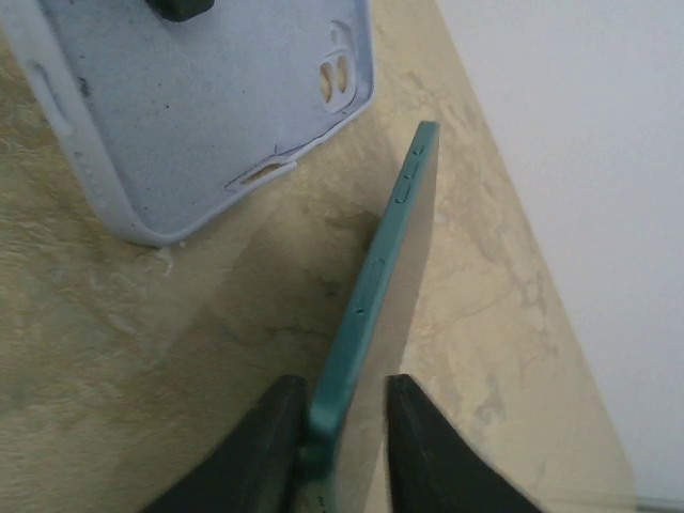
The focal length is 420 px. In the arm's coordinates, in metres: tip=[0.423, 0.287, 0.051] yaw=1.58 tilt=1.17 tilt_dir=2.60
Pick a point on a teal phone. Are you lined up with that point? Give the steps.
Teal phone: at (343, 433)
Spot straight below the gripper: (345, 399)
Error right in the image ≈ -0.008 m
Error up in the image ≈ -0.007 m
Image right, in the arm's axes = (cos(yaw), sin(yaw)) = (cos(1.58), sin(1.58)) = (-0.009, 1.000)
Image up, in the arm's axes = (-sin(yaw), cos(yaw)) = (-1.000, -0.009)
Move = error right × image right + error up × image up = -0.008 × (-0.009, 1.000) + (-0.007) × (-1.000, -0.009) = (0.007, -0.008) m
Goal = tip + move = (0.423, 0.287) + (0.007, -0.008) = (0.430, 0.279) m
Length of the move = √(0.007² + (-0.008)²) = 0.011 m
Lined up (within 0.02 m)? 0.011 < 0.02, so yes
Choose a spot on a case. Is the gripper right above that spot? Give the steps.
Case: at (174, 118)
Spot straight below the gripper: (345, 399)
Error right in the image ≈ -0.041 m
Error up in the image ≈ 0.069 m
Image right, in the arm's axes = (cos(yaw), sin(yaw)) = (cos(1.58), sin(1.58)) = (-0.009, 1.000)
Image up, in the arm's axes = (-sin(yaw), cos(yaw)) = (-1.000, -0.009)
Move = error right × image right + error up × image up = -0.041 × (-0.009, 1.000) + 0.069 × (-1.000, -0.009) = (-0.069, -0.042) m
Goal = tip + move = (0.423, 0.287) + (-0.069, -0.042) = (0.354, 0.245) m
Length of the move = √((-0.069)² + (-0.042)²) = 0.081 m
Lined up (within 0.02 m)? 0.081 ≥ 0.02, so no
